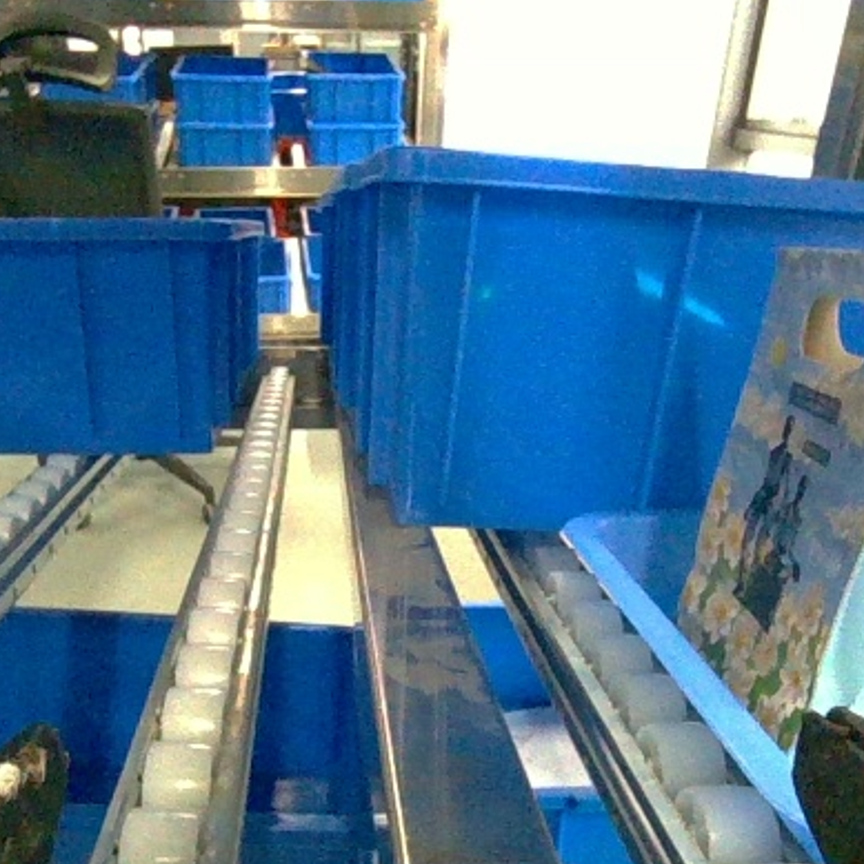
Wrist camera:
In gripper-forward terms, how far away is the gift bag from the tips? Tell me briefly.
14.1 centimetres from the fingertips.
Where is the gift bag left-right relative to the gripper fingers, and how far? Tell me briefly.
Close to 13.0 centimetres right.
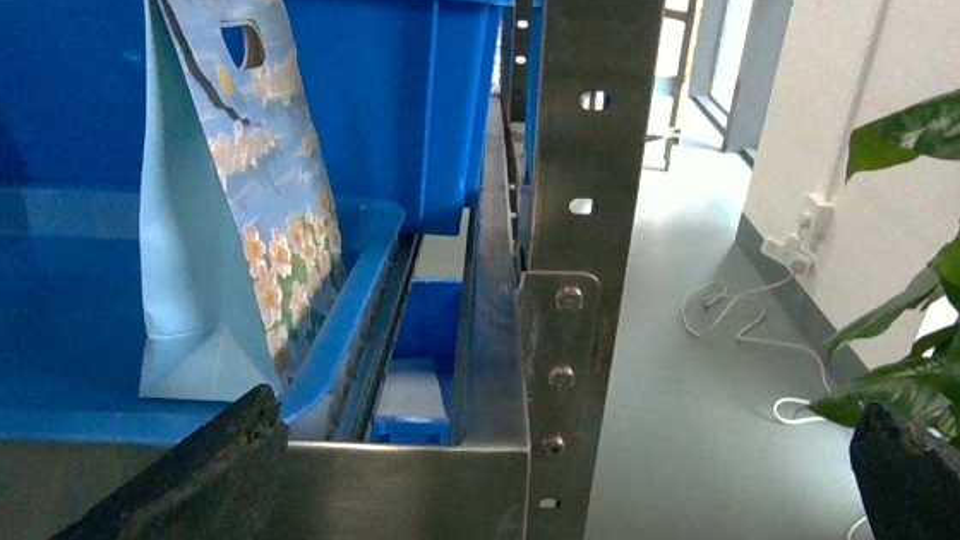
In gripper-forward terms, how far away is the gift bag at (240, 239) from the tips? Tell me briefly.
13.9 centimetres from the fingertips.
Where is the gift bag at (240, 239) left-right relative to the gripper fingers, and how far? Tell me briefly.
Close to 10.7 centimetres left.
